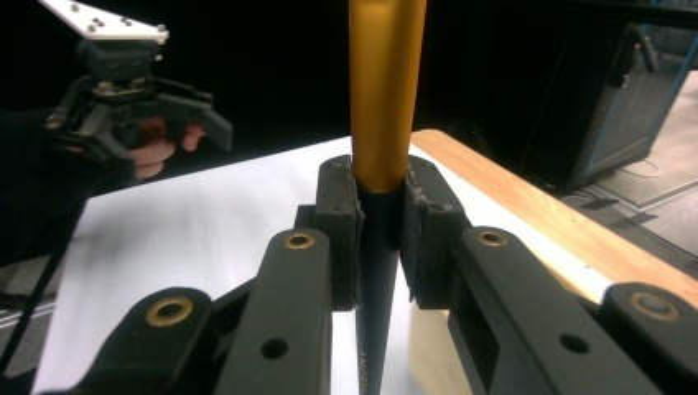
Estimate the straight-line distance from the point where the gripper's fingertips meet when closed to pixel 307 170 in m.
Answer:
0.44

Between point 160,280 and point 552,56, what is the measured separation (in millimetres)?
1341

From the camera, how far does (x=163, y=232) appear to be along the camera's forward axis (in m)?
0.43

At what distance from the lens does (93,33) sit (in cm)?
28.3

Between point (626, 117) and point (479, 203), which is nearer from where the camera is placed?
point (479, 203)

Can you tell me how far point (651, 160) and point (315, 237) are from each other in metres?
2.45

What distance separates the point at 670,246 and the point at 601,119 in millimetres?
557

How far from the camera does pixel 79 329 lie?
1.058 feet

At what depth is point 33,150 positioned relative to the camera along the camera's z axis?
0.33 meters

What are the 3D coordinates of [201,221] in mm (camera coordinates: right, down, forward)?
(-183, 30, 447)

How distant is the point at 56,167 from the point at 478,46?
137.9 cm

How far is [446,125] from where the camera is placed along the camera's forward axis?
1.56 metres

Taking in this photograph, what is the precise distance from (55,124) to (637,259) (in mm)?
575

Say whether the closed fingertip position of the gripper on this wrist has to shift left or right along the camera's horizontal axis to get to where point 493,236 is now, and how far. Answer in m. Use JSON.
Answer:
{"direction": "right", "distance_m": 0.021}

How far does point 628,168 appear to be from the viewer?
1.83 meters

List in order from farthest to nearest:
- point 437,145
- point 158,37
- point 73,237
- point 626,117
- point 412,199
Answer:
1. point 626,117
2. point 437,145
3. point 73,237
4. point 158,37
5. point 412,199

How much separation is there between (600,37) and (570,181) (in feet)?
1.89

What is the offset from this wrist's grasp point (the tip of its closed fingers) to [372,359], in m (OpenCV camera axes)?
(-0.001, 0.047, 0.005)

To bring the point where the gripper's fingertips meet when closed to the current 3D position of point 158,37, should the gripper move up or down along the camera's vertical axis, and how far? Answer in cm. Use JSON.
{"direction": "up", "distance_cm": 14.8}

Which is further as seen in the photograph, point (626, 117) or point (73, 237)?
point (626, 117)

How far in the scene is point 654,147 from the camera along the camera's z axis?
2.02 meters

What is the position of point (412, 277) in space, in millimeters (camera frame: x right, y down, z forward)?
(15, 19, 86)

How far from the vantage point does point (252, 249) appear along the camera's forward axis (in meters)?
0.41

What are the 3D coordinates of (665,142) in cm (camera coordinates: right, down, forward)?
(184.6, -31.9, 206.5)

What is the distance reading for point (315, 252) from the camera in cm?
6.8

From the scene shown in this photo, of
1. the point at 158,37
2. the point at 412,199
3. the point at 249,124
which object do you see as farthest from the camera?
the point at 249,124

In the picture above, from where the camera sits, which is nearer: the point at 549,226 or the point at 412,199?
the point at 412,199
